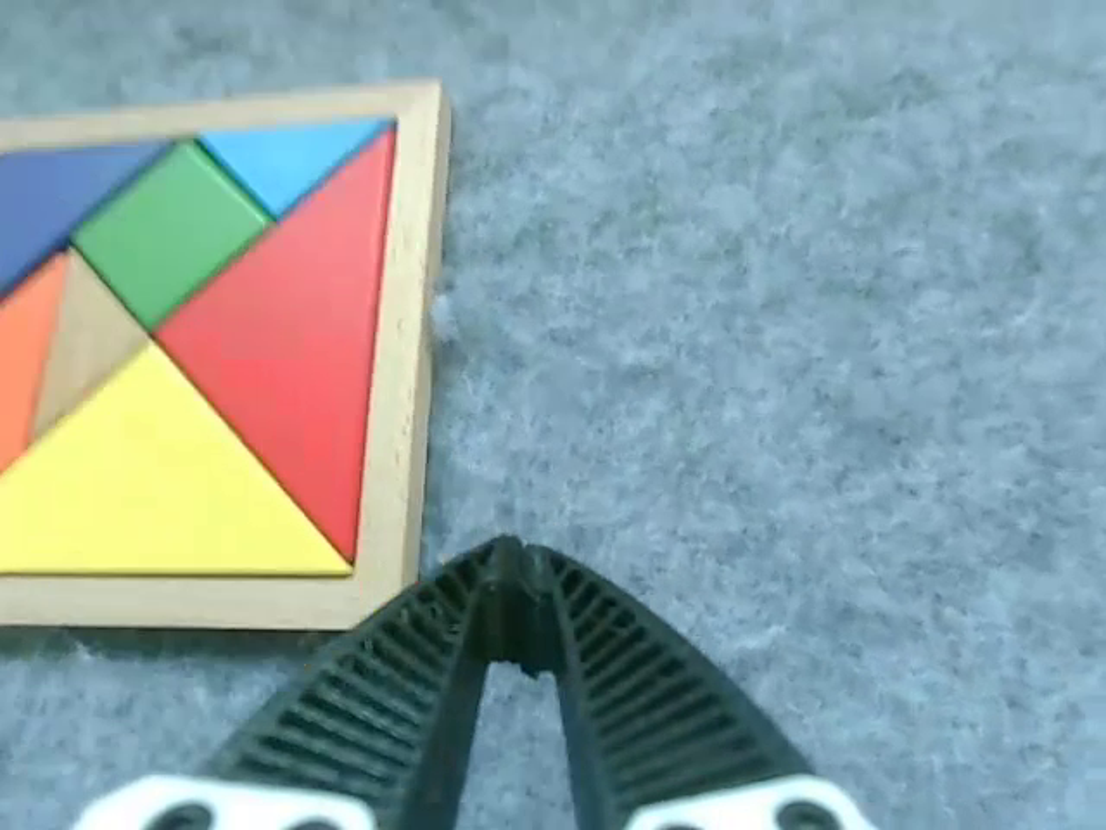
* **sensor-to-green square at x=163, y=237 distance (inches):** 6.7
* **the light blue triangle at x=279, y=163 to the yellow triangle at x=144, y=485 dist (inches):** 2.9
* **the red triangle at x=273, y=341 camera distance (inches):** 6.3
